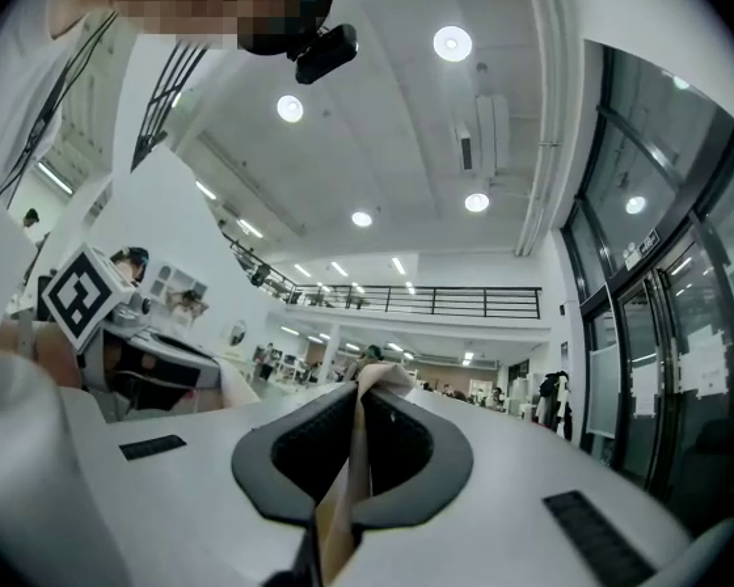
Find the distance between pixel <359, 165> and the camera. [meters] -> Roughly 4.832 m.
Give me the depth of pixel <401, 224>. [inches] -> It's roughly 247.6 in from the lens.
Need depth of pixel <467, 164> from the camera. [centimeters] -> Estimated at 291.6 cm.
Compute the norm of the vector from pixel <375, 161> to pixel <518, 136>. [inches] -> Approximately 133.6 in.
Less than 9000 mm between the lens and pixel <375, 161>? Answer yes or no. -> Yes.
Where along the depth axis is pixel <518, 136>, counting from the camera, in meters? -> It's about 2.635 m away.
